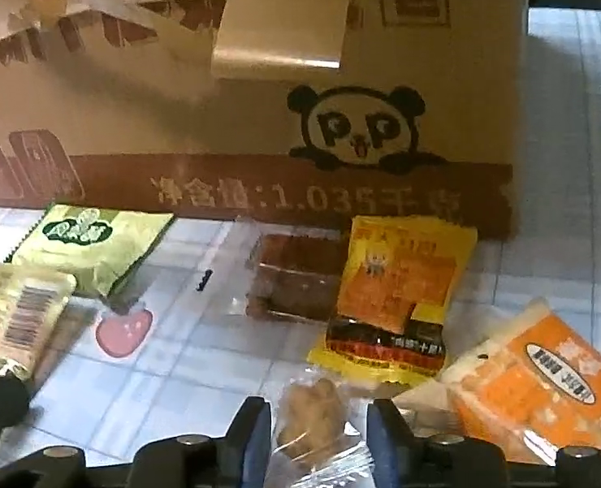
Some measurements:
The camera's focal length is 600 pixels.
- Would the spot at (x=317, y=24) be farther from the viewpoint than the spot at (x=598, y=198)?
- Nope.
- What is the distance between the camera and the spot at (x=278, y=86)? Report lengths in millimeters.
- Roughly 199 mm.
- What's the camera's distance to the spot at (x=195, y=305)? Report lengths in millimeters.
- Roughly 226 mm.
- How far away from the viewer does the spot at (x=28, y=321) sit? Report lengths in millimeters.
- Roughly 220 mm.
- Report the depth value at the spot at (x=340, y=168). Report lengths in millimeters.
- Roughly 216 mm.
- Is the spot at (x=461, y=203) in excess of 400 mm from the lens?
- Nope.
